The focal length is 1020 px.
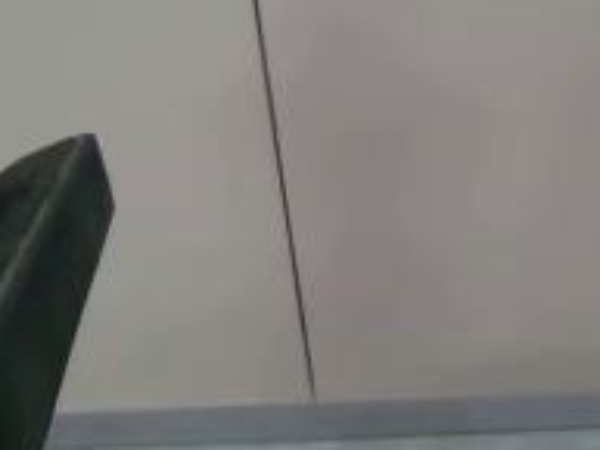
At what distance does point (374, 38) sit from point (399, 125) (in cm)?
6.6

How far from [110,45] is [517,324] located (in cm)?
36.2

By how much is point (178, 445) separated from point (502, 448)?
11.67 inches

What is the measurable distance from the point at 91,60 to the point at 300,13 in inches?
5.28

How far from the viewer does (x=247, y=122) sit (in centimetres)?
66.7

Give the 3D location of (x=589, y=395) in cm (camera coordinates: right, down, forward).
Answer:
(25.6, 15.2, 88.3)

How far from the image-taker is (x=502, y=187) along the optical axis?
2.254 ft

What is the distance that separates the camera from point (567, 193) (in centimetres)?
68.7

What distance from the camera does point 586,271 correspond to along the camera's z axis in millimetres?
732

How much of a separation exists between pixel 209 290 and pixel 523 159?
0.251 m

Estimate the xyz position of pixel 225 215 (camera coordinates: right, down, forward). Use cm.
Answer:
(-5.1, -0.7, 71.7)

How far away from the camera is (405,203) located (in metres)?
0.702

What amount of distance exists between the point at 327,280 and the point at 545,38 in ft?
0.802

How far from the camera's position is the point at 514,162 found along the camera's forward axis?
26.57 inches

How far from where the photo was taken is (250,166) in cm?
68.8

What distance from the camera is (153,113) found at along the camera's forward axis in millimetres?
667

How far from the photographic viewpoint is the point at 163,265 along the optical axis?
2.459ft

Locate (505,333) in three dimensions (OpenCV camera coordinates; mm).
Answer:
(158, 84, 776)
